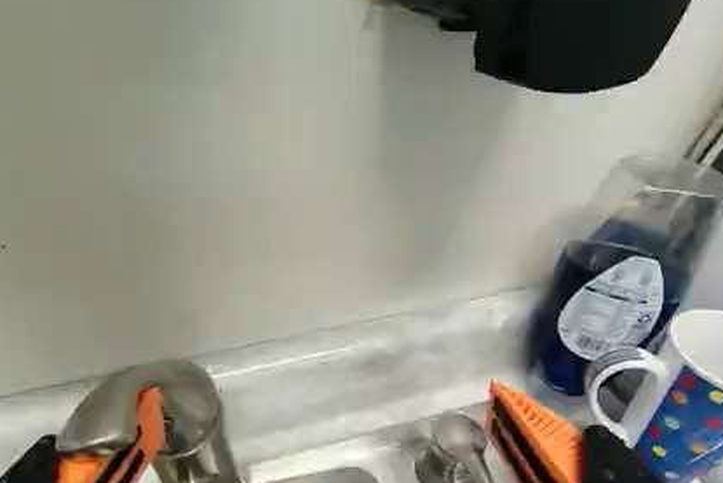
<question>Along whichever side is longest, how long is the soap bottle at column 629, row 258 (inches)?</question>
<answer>8.4 in</answer>
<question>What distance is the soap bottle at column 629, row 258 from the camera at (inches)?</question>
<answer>11.7 in</answer>
